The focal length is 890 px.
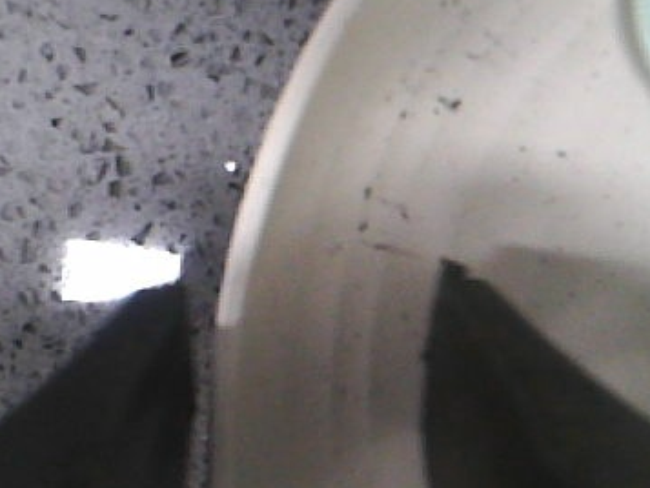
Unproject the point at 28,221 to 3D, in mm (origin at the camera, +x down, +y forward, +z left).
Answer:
(-3, 135, 45)

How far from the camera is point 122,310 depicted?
10.9 cm

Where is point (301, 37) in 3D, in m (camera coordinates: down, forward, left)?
(-0.030, 0.129, 0.003)

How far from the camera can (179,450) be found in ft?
0.370

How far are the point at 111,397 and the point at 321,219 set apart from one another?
0.151 ft

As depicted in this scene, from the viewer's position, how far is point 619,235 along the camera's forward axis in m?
0.130

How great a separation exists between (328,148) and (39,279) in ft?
0.161

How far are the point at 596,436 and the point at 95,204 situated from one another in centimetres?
8.1

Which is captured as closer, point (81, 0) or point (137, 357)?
point (137, 357)

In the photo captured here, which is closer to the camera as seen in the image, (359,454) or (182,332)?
(182,332)

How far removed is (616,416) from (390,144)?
0.053 m

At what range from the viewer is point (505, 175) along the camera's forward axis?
12.9 cm

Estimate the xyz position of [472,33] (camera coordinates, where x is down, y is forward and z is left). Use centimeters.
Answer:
(-3.0, 12.5, -2.1)

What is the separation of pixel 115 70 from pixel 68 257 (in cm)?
2.9

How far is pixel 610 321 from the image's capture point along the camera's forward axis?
131mm

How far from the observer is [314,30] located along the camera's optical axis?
128 millimetres

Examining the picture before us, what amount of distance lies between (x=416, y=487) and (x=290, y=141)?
52 millimetres

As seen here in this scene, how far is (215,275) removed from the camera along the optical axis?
13.5 cm

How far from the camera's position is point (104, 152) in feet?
0.436

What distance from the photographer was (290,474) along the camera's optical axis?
12.6 cm
